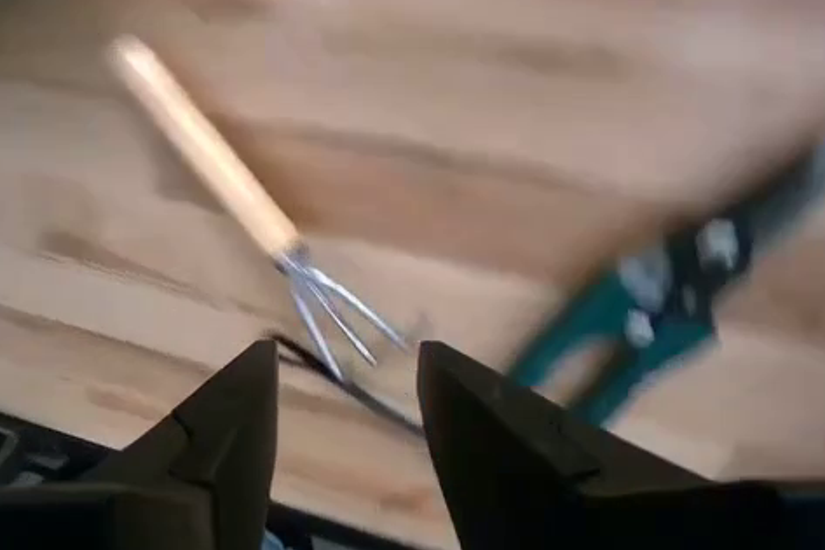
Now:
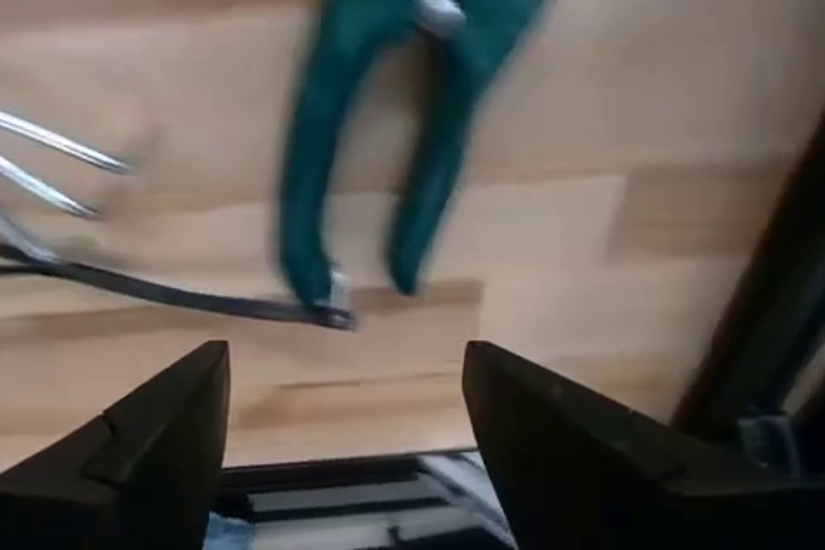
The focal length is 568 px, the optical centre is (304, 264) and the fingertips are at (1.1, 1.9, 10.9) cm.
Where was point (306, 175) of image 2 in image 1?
[519, 379]
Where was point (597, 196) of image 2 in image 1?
[705, 453]
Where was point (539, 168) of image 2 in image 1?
[669, 425]
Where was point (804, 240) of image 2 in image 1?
out of view
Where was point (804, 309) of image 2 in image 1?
out of view
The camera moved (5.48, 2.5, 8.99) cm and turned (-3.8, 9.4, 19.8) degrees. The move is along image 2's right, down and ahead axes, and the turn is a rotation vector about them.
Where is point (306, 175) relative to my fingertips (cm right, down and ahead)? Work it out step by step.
Same point in image 1: (519, 379)
Lens distortion: small
Corrected for the turn = (519, 379) rotated by (3.8, -9.4, -19.8) degrees = (436, 277)
Parallax in x = 436 - 306 = 130 px
Pixels from centre = 436 - 304 = 132 px
Depth = (focal length * move right - pixels from centre * move ahead) / parallax = (568 * 5.48 - 132 * 8.99) / 130 = (3112.64 - 1186.68) / 130 = 1925.96 / 130 = 14.8 cm
Right of the camera = (x - centre x) * depth / focal length = (306 - 304) * 14.8 / 568 = 0.1 cm
Down from the camera = (y - centre y) * depth / focal length = (175 - 264) * 14.8 / 568 = -2.3 cm
From the fingertips = (right, down, depth) - fingertips = (0.1, -2.3, 14.8) - (1.1, 1.9, 10.9) = (-1.0, -4.2, 3.9) cm
If I closed now, would that point be between the fingertips? no
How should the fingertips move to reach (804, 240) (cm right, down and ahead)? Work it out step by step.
Same point in image 1: out of view, so can't triangulate
Depth ≈ 17.0 cm
Right of the camera ≈ 15.2 cm
Down from the camera ≈ -0.8 cm
From the fingertips = (right, down, depth) - fingertips = (15.2, -0.8, 17.0) - (1.1, 1.9, 10.9) = (14.1, -2.7, 6.1) cm
If I closed now, would that point be between the fingertips? no
